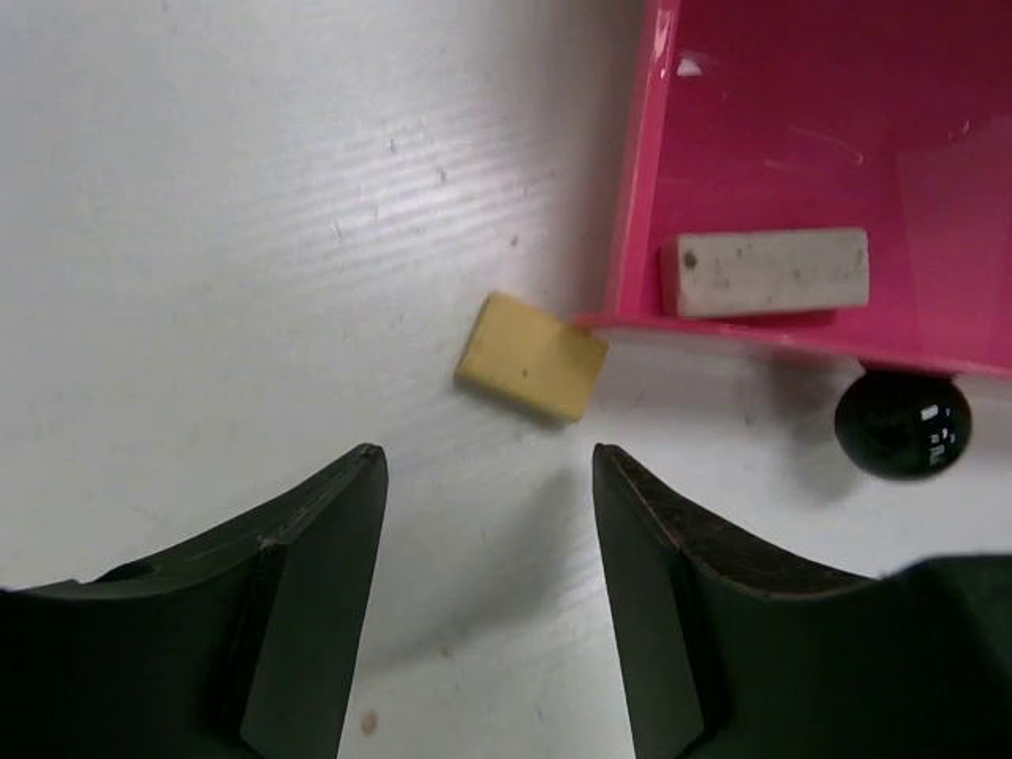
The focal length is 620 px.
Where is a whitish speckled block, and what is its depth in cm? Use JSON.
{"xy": [767, 269], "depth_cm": 15.4}
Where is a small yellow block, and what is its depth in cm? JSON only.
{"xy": [530, 359], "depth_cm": 14.8}
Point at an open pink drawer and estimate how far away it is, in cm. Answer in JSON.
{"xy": [791, 127], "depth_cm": 17.4}
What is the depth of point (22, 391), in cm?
13.4
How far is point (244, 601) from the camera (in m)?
0.073
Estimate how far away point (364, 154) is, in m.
0.151
